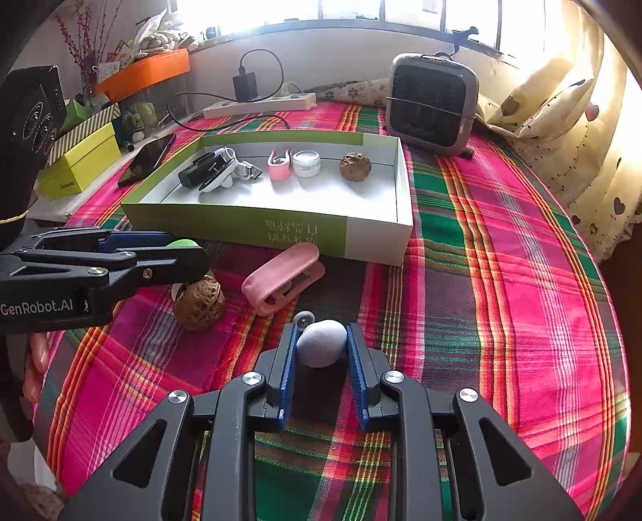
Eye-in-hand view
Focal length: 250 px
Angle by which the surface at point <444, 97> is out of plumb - 4 degrees
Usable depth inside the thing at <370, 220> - 3.6 cm
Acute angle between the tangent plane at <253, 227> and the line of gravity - 0 degrees
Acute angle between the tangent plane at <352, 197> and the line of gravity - 88 degrees
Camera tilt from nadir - 41 degrees
